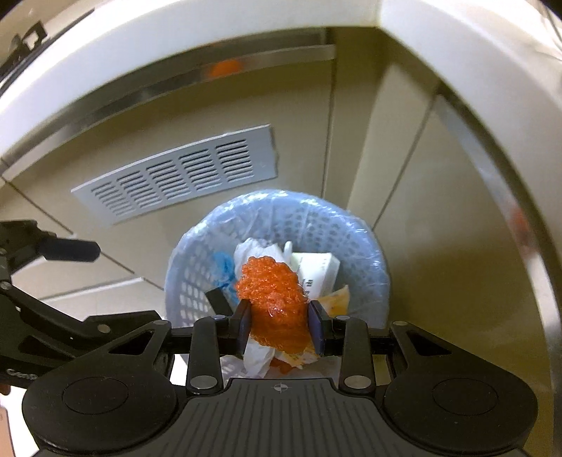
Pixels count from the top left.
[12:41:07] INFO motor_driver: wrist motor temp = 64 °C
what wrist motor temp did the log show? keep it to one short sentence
the log showed a wrist motor temp of 64 °C.
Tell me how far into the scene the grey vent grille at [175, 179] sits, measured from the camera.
approx. 26 cm
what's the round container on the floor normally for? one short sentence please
it's normally used for collecting rubbish.
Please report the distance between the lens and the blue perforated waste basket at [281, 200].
approx. 31 cm
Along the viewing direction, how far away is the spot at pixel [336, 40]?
approx. 15 cm
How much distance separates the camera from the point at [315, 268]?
approx. 30 cm
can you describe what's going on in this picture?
a black gripper is holding a crumpled orange item over a round bin with some rubbish in it. the bin sits on the floor by beige panels, under a white surface. there's a slatted vent on the panel behind it.
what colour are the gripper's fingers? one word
black
